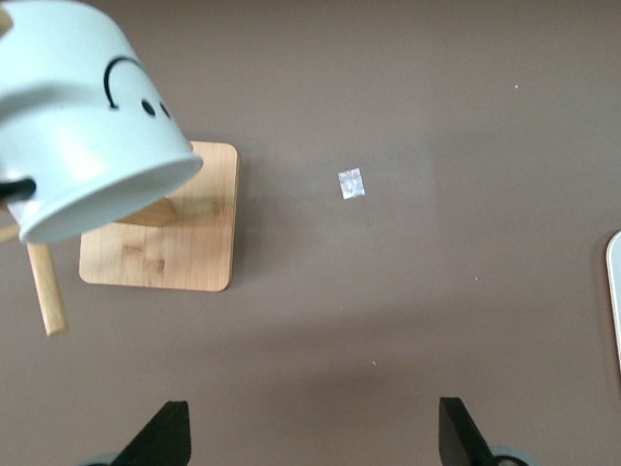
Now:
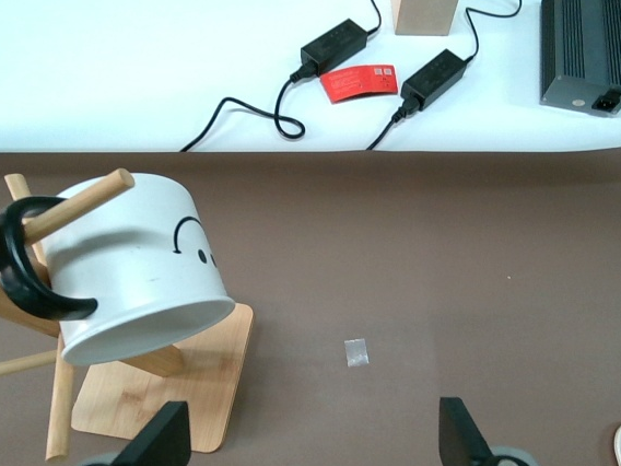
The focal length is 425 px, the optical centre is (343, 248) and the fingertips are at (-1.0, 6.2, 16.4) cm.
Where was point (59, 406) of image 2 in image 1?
[43, 285]
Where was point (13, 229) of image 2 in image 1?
out of view
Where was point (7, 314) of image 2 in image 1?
out of view
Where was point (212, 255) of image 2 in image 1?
[162, 104]
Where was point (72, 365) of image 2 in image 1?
[44, 242]
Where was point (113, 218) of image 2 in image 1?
[16, 71]
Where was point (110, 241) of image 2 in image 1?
[24, 103]
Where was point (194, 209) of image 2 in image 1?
[124, 43]
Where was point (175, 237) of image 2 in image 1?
[106, 88]
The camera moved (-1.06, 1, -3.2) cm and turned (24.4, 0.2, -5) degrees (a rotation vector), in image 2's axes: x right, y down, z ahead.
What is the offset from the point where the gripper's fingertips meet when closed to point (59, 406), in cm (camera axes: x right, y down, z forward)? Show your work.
In image 1: (43, 285)
Lens distortion: small
Without the rotation = (43, 285) rotated by (-24.4, -0.2, 5) degrees = (-8, 455)
Shift in x = -8 − 59 = -67 px
Pixels from centre = -8 − 343 = -351 px
Depth = (focal length × move right − pixels from centre × move ahead) ÷ shift = (425 × (-1.06) − (-351) × (-3.2)) ÷ (-67) = (-450.5 − 1123.2) ÷ (-67) = -1573.7 ÷ (-67) = 23.5 cm
Right of the camera ≈ -16.0 cm
Down from the camera ≈ 8.8 cm
From the fingertips = (right, down, depth) − fingertips = (-16.0, 8.8, 23.5) − (-1.0, 6.2, 16.4) = (-15.0, 2.6, 7.1) cm
Between the fingers? no
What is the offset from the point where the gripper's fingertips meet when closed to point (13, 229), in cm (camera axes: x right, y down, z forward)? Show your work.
In image 1: out of view, so can't triangulate
Depth ≈ 18.8 cm
Right of the camera ≈ -14.8 cm
Down from the camera ≈ -0.9 cm
From the fingertips = (right, down, depth) − fingertips = (-14.8, -0.9, 18.8) − (-1.0, 6.2, 16.4) = (-13.8, -7.1, 2.4) cm
Between the fingers? no
